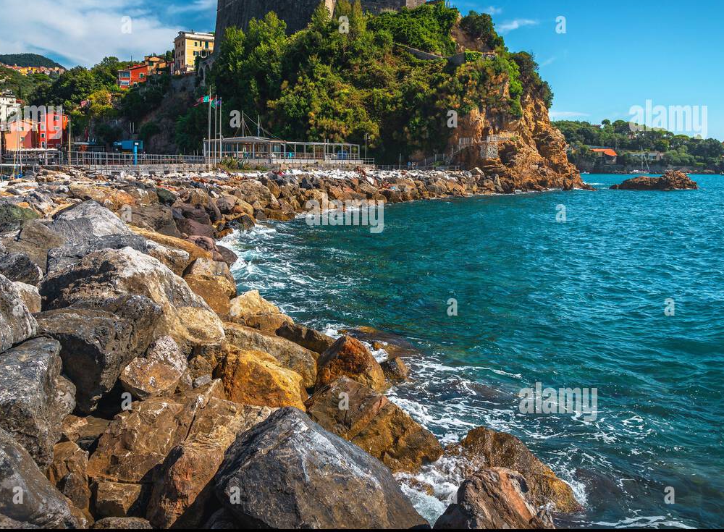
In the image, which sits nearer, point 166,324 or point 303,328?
point 166,324

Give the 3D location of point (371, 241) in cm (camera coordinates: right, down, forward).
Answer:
(40, -111, 2513)

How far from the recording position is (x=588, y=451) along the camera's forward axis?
8053 mm

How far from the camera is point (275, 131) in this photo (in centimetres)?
6016

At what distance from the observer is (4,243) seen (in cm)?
938

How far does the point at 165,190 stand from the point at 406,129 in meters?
36.3

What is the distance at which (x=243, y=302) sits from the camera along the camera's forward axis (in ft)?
36.1

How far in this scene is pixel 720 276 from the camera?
20879mm

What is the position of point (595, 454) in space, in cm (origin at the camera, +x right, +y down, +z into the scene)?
(323, 261, 797)

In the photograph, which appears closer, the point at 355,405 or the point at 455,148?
the point at 355,405

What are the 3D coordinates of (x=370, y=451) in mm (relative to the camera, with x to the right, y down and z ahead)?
(100, 2300, 7067)

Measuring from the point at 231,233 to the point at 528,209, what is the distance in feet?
88.0

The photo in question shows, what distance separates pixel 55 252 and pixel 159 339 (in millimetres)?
3278

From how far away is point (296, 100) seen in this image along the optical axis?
57648 mm

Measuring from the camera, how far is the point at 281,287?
1601 cm

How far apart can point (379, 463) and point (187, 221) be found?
17.2 metres

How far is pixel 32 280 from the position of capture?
792 cm

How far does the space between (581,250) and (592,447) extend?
65.3 ft

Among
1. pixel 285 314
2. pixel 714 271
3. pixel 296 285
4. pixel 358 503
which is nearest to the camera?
pixel 358 503

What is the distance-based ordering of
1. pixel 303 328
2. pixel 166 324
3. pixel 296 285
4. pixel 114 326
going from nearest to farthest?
pixel 114 326
pixel 166 324
pixel 303 328
pixel 296 285

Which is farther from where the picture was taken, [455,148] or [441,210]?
[455,148]
